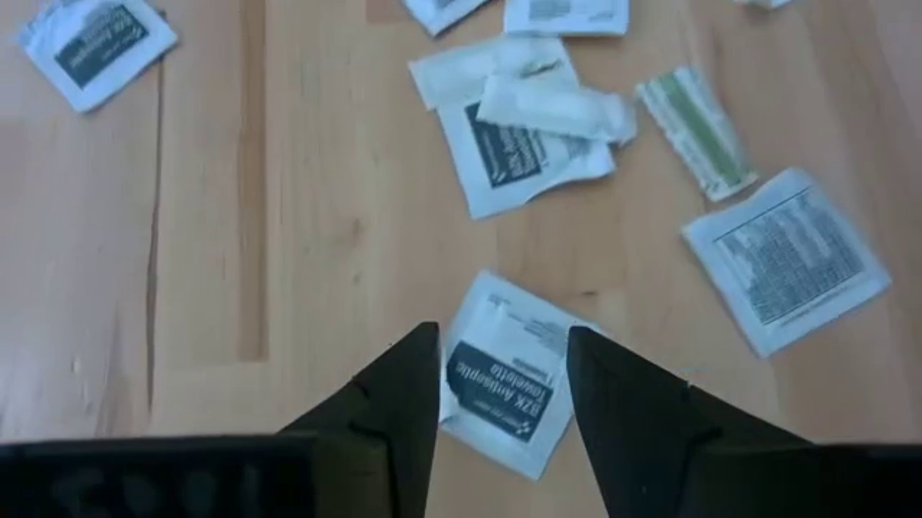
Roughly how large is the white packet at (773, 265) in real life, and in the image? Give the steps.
Actual span ≈ 5.4 cm
Edge pixels: (723, 297), (846, 220)
Apparent span = √((846 - 723)² + (297 - 220)²) = 145 px
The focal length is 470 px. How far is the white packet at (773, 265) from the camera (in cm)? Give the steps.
Depth = focal length × actual span / apparent span = 470 × 5.4 / 145 = 17.5 cm
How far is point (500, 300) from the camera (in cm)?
16.8
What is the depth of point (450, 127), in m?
0.182
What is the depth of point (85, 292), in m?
0.175
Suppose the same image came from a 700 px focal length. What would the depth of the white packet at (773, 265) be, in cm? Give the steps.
Depth = focal length × actual span / apparent span = 700 × 5.4 / 145 = 26.1 cm
